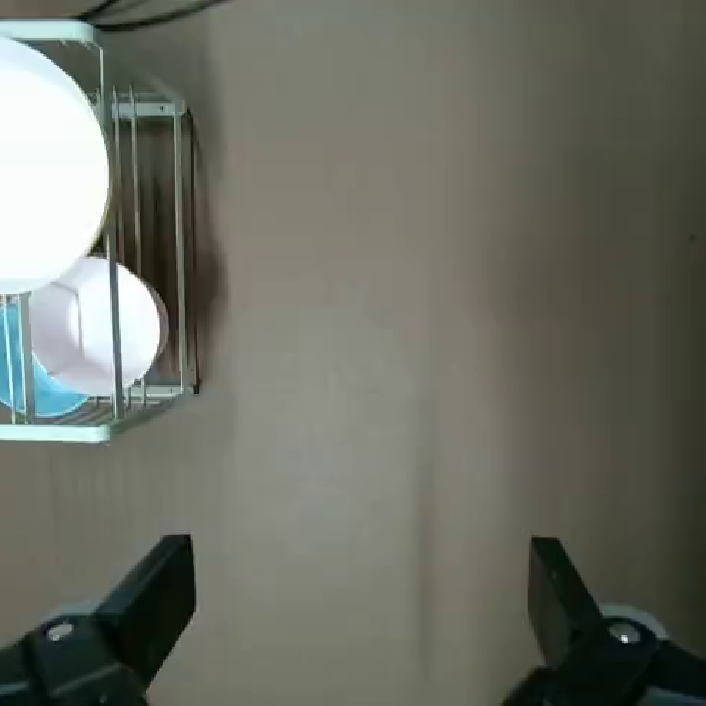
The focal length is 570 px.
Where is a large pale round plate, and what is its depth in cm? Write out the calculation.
Location: (15, 147)
Edges: (16, 41), (16, 293)
Size in the image = 293 - 41 = 252 px
Actual size ≈ 17.9 cm
Distance from the camera = focal length * actual size / size in the image = 570 * 17.9 / 252 = 40.5 cm
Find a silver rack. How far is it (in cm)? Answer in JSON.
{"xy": [143, 116], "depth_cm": 59.3}
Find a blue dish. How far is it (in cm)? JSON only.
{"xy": [55, 400], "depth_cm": 56.0}
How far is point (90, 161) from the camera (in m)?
0.42
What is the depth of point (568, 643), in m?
0.10
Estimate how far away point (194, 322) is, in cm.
61.7
